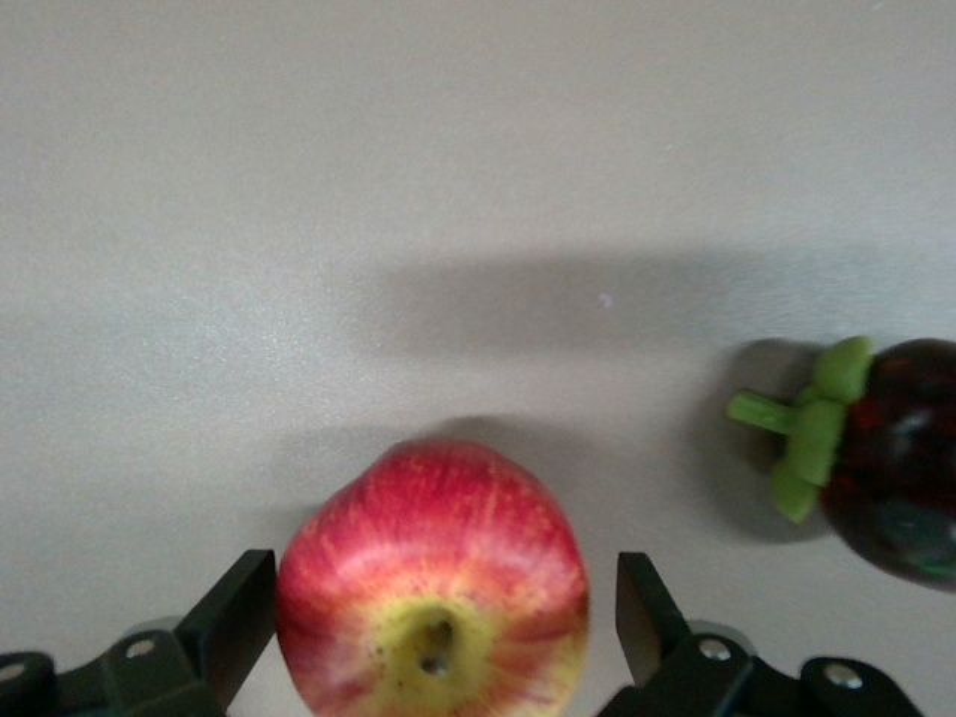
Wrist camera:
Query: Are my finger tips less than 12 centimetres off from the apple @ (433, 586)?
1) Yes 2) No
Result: 1
